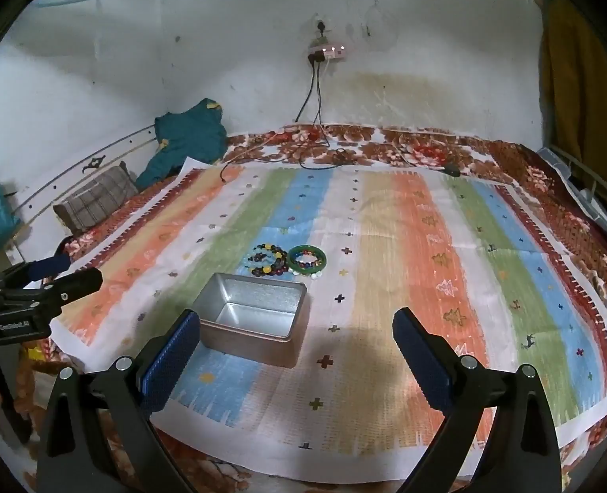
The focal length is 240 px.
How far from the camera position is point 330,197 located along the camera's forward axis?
2.137 ft

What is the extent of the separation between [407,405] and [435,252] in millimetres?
311

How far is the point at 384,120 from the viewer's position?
0.980m

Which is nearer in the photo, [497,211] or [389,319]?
[389,319]

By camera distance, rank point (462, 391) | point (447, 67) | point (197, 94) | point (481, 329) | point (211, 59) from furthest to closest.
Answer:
point (197, 94), point (211, 59), point (447, 67), point (481, 329), point (462, 391)

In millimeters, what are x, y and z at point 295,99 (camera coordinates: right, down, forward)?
(-35, -710, 1023)

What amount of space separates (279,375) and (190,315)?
218 mm

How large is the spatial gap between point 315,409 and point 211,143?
3.696ft

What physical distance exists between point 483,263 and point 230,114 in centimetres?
130.3

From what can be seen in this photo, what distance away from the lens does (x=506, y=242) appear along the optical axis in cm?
43.4

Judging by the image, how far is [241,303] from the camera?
371mm

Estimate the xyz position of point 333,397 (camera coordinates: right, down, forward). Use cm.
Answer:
(3.4, 17.2, 23.7)

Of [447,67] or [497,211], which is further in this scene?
[447,67]

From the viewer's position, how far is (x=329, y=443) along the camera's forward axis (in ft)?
0.617

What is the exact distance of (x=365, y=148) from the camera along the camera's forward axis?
0.918 meters

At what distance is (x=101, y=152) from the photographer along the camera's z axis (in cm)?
78.7

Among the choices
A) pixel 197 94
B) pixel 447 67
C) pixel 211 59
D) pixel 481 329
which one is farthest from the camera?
pixel 197 94

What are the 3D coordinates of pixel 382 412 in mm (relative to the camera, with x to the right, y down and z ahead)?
(88, 186, 215)

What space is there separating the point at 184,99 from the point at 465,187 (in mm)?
1483

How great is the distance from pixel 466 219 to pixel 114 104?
155.6cm

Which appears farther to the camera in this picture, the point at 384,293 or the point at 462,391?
the point at 384,293

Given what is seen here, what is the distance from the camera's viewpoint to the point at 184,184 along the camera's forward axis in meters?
0.853

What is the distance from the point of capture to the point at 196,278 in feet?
1.412
